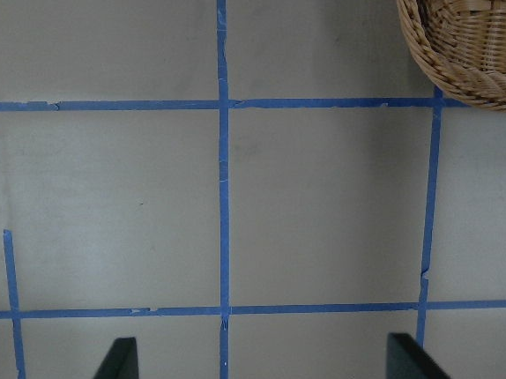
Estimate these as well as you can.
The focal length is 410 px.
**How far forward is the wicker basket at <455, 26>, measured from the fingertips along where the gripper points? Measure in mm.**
291 mm.

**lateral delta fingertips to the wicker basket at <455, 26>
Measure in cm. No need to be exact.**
22 cm right.

